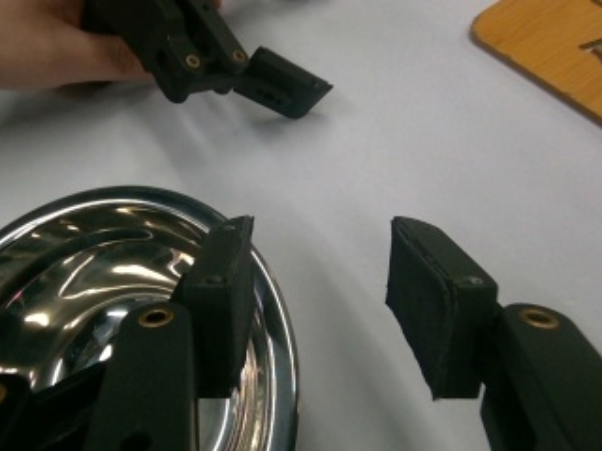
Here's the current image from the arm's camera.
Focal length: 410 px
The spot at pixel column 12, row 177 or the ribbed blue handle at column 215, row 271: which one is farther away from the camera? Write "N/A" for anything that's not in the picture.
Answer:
N/A
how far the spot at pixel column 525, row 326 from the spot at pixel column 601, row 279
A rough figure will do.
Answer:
About 10cm
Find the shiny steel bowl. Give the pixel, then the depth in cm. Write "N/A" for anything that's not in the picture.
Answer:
column 78, row 282, 16cm
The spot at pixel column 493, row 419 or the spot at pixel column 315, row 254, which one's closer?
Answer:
The spot at pixel column 493, row 419
